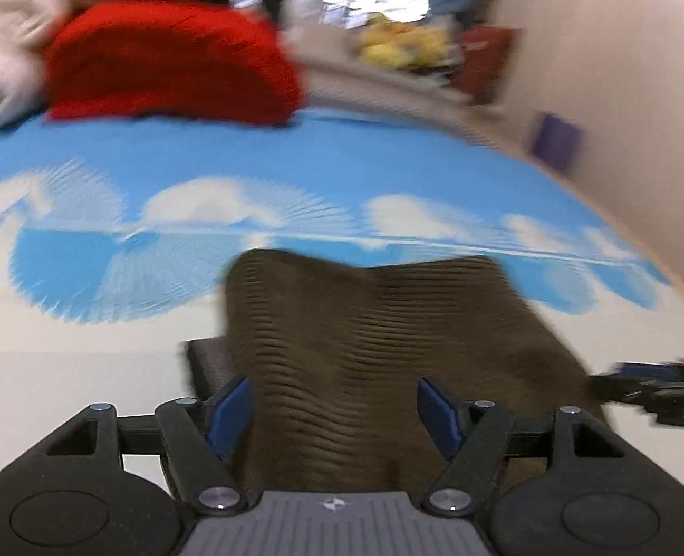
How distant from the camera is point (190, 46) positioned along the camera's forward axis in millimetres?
625

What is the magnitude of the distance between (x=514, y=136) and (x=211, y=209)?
1.483 meters

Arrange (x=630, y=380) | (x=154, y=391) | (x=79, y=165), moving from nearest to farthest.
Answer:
(x=630, y=380), (x=154, y=391), (x=79, y=165)

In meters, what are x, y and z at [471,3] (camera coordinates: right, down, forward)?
(0.693, -1.464, 1.635)

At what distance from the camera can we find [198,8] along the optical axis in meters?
0.641

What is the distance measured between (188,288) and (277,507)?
32.8 centimetres

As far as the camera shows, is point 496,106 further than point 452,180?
Yes

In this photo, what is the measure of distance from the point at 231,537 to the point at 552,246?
2.629 feet

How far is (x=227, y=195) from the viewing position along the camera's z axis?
522mm

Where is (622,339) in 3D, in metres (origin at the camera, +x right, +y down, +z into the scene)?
(0.440, 0.094, 0.494)

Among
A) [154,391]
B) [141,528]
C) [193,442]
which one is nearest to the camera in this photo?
[141,528]

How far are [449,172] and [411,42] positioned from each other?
82.1 cm

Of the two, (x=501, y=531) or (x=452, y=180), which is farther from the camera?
(x=452, y=180)

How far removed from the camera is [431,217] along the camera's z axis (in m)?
0.641

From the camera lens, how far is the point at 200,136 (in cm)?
68.6

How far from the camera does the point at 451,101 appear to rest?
4.749 feet

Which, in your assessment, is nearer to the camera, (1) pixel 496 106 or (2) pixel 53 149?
(2) pixel 53 149

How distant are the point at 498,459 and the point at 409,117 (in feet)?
4.612

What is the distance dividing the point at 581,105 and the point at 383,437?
1.708m

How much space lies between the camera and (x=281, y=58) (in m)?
0.735

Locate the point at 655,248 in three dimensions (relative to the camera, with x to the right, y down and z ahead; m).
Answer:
(1.127, -0.116, 1.077)

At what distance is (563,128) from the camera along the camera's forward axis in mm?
1295

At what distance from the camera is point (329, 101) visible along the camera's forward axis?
3.907 feet
